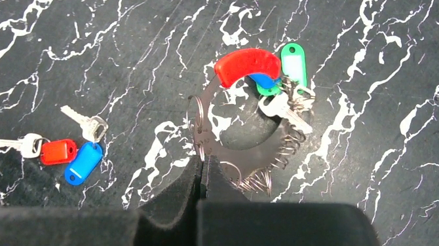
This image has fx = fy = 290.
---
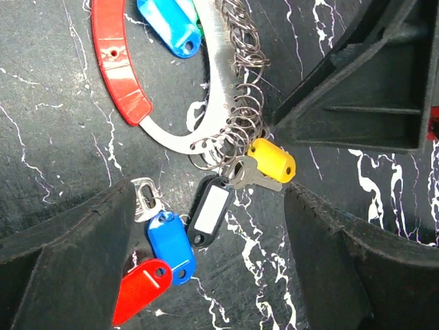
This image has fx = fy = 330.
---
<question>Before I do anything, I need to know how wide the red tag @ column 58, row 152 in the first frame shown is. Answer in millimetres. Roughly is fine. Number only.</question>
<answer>22</answer>
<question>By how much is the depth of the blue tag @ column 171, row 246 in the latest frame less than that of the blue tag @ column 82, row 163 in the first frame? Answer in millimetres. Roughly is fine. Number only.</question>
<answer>76</answer>
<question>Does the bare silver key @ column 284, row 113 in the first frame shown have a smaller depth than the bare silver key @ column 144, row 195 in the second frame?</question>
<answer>Nope.</answer>
